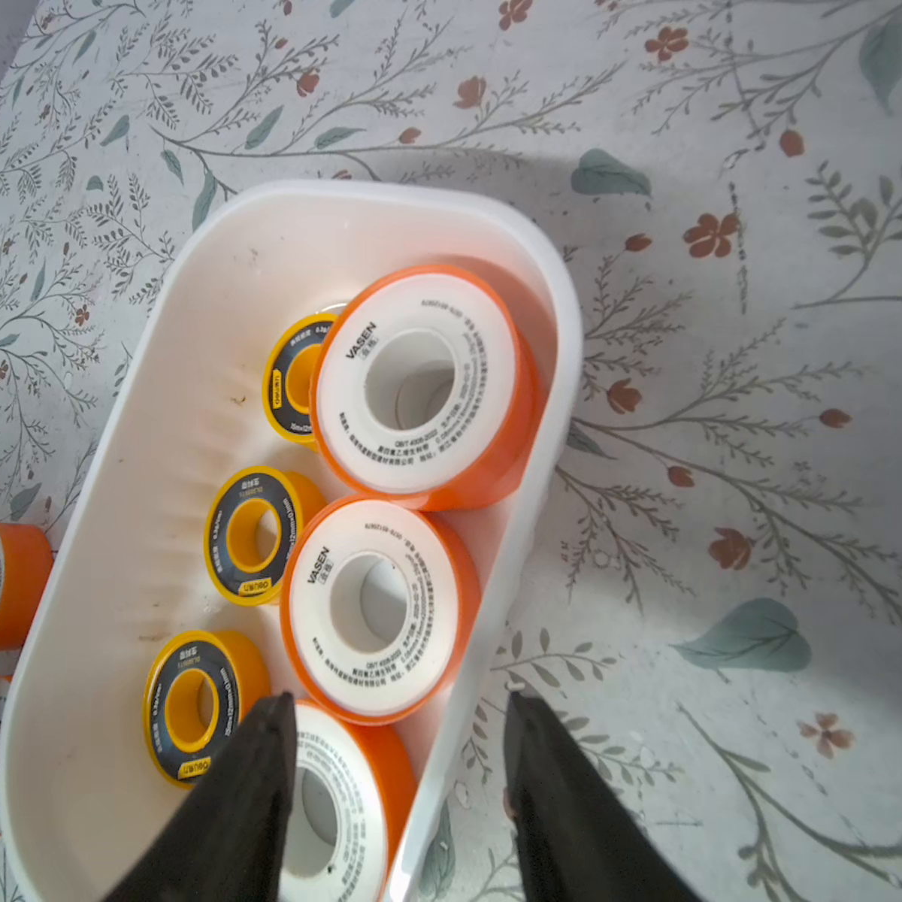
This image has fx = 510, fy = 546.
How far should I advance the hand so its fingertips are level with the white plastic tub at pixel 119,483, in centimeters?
around 11.0cm
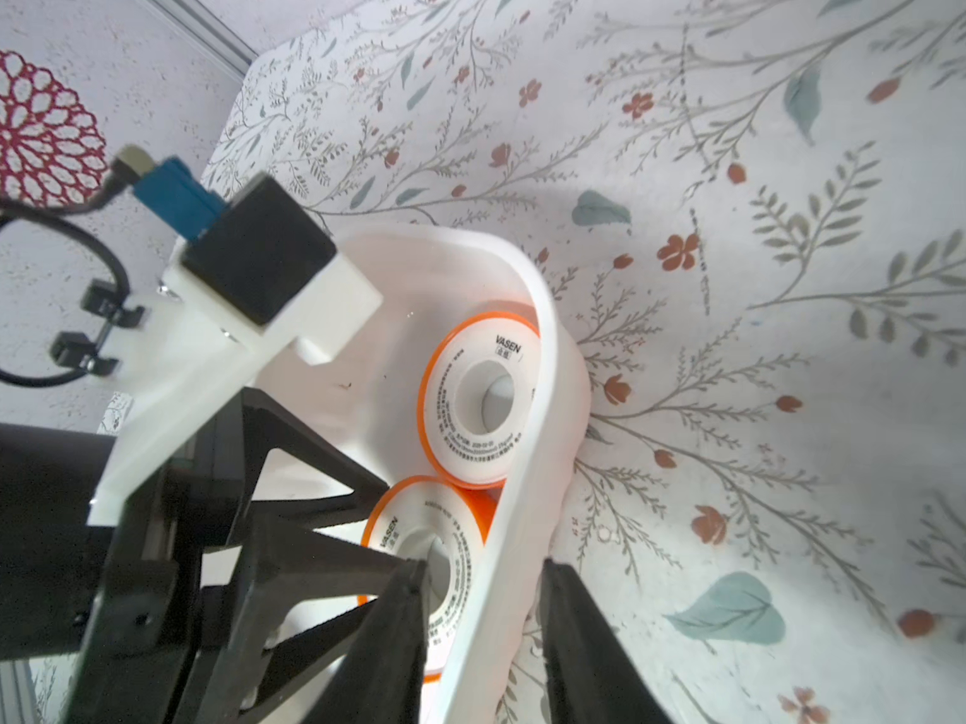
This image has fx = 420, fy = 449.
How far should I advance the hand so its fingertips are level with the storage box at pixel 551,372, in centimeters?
around 5.2cm
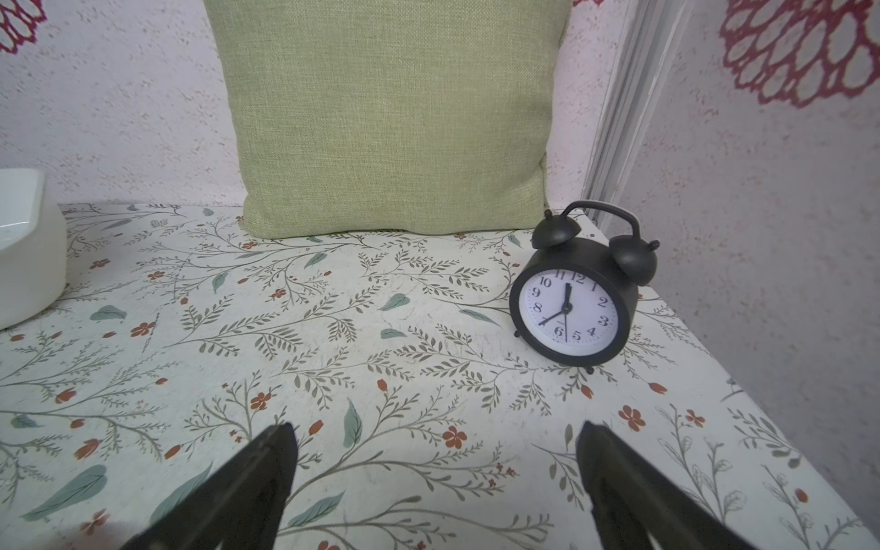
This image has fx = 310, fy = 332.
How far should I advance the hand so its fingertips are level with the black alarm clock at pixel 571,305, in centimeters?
around 13.2cm
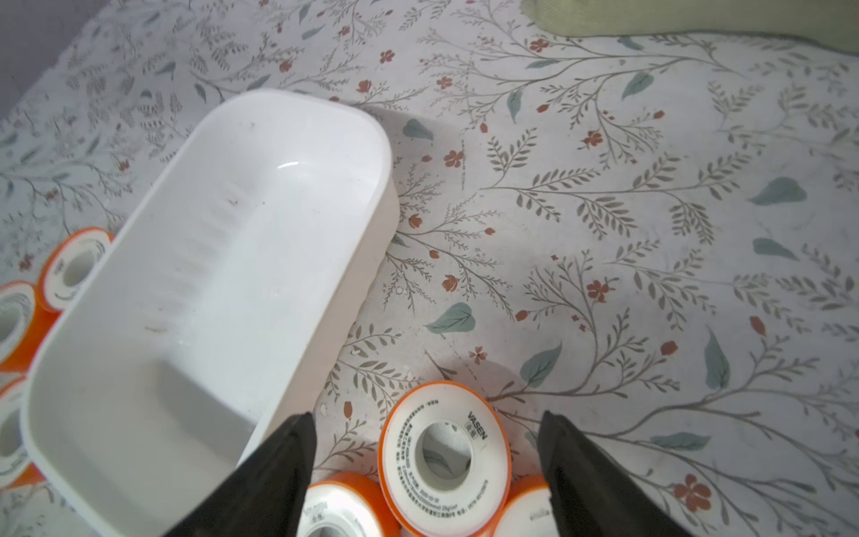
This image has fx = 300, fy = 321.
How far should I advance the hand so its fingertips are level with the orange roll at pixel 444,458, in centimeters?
around 5.3cm
